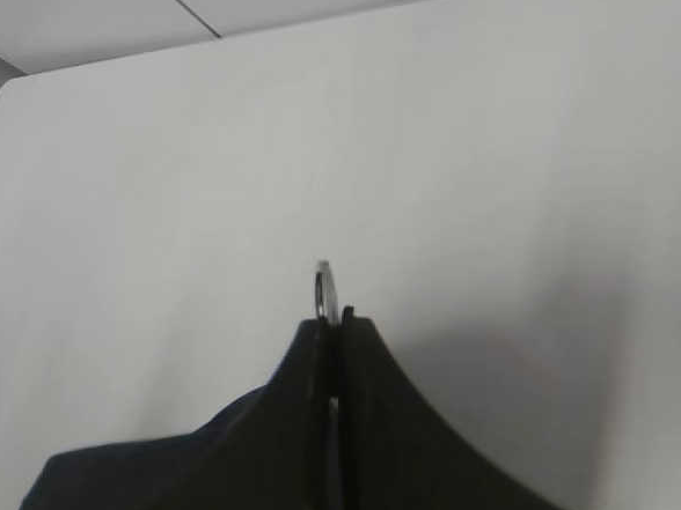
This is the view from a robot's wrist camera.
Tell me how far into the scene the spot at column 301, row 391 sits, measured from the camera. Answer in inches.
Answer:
About 3.4 in
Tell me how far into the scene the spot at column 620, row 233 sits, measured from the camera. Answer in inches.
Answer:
About 9.2 in
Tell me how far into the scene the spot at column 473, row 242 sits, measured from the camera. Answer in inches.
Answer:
About 10.6 in
